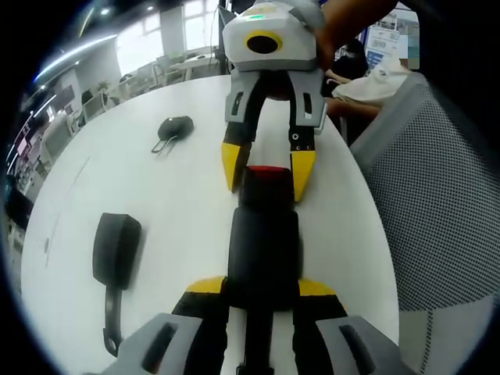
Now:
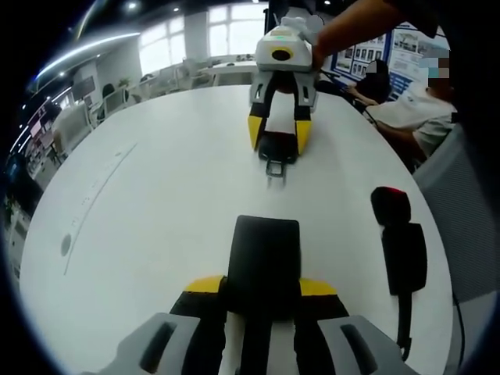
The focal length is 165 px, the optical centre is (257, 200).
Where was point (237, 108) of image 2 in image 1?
[166, 108]
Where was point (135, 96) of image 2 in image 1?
[114, 98]
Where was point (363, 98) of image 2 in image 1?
[338, 78]
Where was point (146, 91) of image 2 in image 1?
[126, 91]
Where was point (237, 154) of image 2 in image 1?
[141, 155]
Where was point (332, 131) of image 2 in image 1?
hidden
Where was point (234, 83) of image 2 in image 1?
[209, 74]
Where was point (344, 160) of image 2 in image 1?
hidden
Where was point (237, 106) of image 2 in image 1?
[168, 105]
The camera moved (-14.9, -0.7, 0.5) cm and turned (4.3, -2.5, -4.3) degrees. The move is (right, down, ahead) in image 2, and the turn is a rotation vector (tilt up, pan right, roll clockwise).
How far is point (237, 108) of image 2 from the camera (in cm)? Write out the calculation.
Match in image 1: (166, 108)
Lens distortion: too large to triangulate
Estimated depth ≈ 34.5 cm
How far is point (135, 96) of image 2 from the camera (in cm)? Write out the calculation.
Match in image 1: (114, 98)
Lens distortion: too large to triangulate
Estimated depth ≈ 204.8 cm
